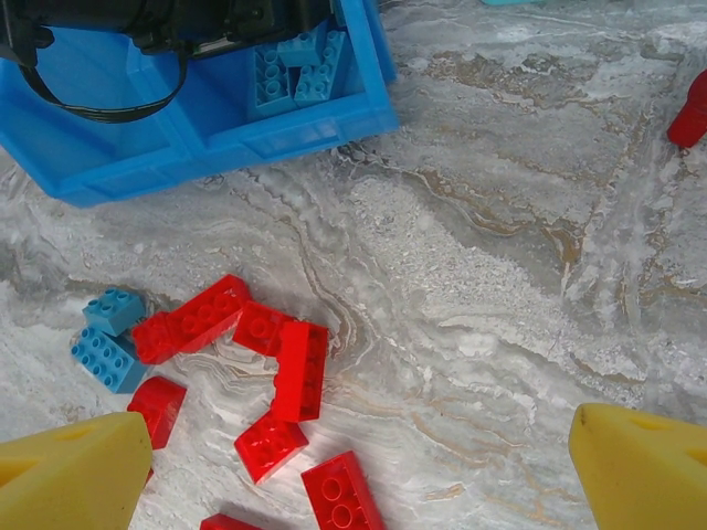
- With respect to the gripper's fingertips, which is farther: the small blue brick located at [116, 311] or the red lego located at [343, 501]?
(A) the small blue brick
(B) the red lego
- (A) the small blue brick
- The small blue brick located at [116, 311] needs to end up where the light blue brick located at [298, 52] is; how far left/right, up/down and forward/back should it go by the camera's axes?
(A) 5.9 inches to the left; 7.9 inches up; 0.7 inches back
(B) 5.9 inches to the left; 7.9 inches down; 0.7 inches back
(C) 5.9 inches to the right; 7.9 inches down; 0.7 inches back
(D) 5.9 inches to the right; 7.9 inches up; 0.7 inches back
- (D) 5.9 inches to the right; 7.9 inches up; 0.7 inches back
